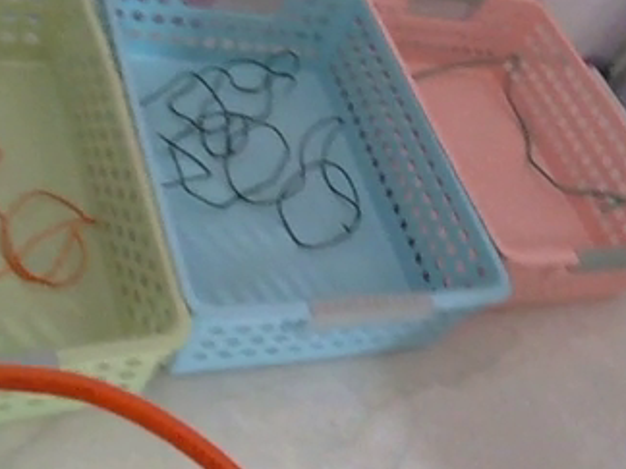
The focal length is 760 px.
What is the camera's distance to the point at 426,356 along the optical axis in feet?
1.679

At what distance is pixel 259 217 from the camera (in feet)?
1.733

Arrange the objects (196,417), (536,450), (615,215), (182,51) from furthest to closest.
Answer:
(615,215) → (182,51) → (536,450) → (196,417)

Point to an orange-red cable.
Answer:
(161, 431)

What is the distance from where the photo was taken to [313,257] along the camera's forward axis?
52.4 cm

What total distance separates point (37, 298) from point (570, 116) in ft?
1.578

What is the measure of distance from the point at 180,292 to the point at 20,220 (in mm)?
143

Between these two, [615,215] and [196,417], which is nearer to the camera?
[196,417]

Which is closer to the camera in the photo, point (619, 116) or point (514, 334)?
point (514, 334)

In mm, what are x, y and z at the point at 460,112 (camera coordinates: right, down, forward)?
(135, -110, 699)

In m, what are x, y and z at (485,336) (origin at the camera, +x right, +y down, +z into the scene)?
(0.125, 0.074, 0.544)

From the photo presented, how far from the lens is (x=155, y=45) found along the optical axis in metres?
0.577

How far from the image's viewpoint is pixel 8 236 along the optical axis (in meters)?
0.440

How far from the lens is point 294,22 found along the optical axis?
0.604 m

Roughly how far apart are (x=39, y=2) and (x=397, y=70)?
0.810 feet

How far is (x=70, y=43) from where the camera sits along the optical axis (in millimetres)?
500

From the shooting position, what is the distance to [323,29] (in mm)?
618

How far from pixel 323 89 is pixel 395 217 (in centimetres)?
14.2
